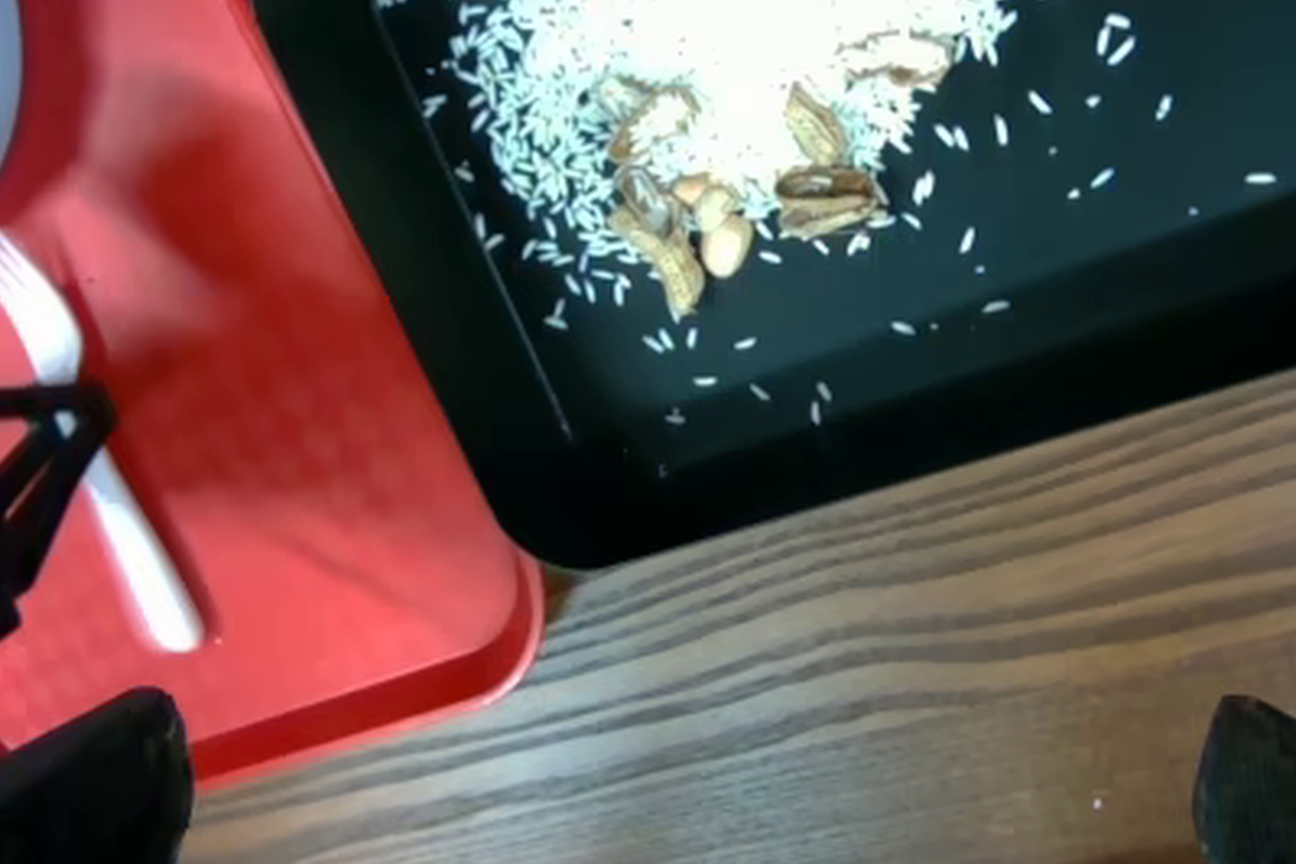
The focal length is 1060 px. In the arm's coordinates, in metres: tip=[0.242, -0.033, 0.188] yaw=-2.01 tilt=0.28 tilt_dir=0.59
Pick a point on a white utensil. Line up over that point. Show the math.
White utensil: at (27, 293)
Spot straight below the gripper: (874, 287)
Offset right in the image ~ -0.276 m
Offset up in the image ~ -0.018 m
Image right, in the arm's axes = (cos(yaw), sin(yaw)) = (cos(-2.01), sin(-2.01)) = (-0.425, -0.905)
Image up, in the arm's axes = (-sin(yaw), cos(yaw)) = (0.905, -0.425)
Move = offset right * image right + offset up * image up = -0.276 * (-0.425, -0.905) + (-0.018) * (0.905, -0.425) = (0.101, 0.257) m
New position = tip + move = (0.242, -0.033) + (0.101, 0.257) = (0.343, 0.224) m
Distance to move = sqrt(0.101**2 + 0.257**2) = 0.276 m
Lined up before the move (within 0.02 m)? 0.276 >= 0.02, so no
